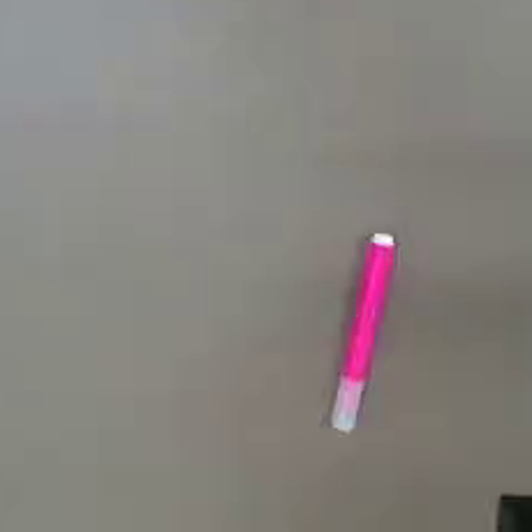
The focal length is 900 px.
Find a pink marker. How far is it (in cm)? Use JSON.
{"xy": [382, 246], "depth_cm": 57.6}
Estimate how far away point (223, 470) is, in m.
0.60
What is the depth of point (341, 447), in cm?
60.3
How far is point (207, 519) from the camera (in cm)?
61.0
